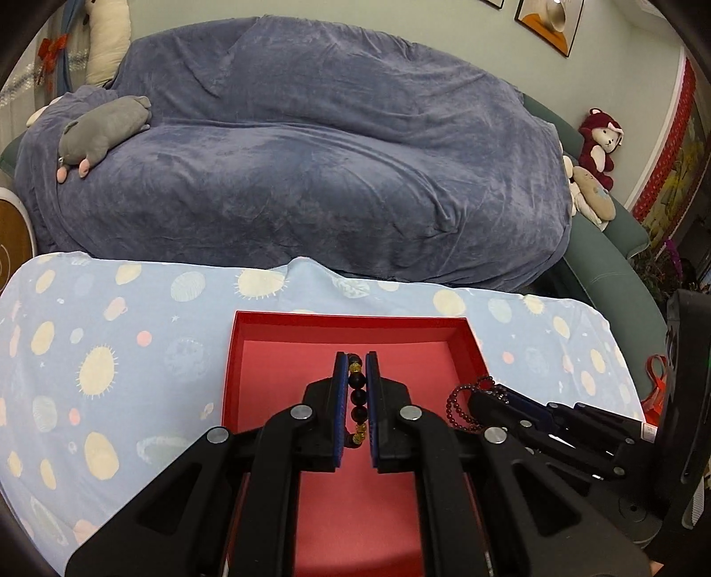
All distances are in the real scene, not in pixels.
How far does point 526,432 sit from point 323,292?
26.2cm

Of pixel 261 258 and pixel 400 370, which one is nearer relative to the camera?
pixel 400 370

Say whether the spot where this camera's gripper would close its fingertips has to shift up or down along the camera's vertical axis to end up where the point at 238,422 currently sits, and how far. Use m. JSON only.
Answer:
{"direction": "down", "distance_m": 0.083}

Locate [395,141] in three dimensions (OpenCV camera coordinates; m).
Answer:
(0.151, -0.560, 0.931)

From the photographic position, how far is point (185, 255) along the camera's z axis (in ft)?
2.282

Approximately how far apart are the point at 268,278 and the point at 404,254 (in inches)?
23.54

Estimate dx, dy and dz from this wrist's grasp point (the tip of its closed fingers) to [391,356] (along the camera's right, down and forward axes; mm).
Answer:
(38, 39, 158)

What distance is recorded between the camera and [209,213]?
62.5 centimetres

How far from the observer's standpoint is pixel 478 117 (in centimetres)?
93.7

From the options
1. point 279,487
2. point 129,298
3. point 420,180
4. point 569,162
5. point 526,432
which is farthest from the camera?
point 569,162

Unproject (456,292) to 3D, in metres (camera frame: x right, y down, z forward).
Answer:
(0.144, 0.005, 0.377)

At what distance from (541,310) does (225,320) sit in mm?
489

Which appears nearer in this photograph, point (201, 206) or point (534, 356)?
point (534, 356)

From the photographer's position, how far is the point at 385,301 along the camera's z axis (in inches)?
13.40

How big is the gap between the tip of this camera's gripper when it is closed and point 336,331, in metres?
0.138

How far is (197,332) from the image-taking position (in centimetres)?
25.2

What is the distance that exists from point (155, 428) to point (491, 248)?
3.161ft

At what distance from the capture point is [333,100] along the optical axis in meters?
0.837

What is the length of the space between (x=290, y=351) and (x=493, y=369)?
24.5 centimetres

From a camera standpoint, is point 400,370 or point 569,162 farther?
point 569,162

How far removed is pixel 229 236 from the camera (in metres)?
0.686

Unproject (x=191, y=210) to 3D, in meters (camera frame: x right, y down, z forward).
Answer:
(-0.435, -0.207, 0.607)

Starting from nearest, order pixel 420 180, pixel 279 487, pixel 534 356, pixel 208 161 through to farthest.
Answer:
1. pixel 279 487
2. pixel 534 356
3. pixel 208 161
4. pixel 420 180

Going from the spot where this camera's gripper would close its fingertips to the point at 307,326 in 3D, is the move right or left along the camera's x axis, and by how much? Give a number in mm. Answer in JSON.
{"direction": "left", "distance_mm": 45}

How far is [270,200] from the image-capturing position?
646 mm

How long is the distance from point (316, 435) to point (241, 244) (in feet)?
2.399

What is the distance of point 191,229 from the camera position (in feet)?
2.116
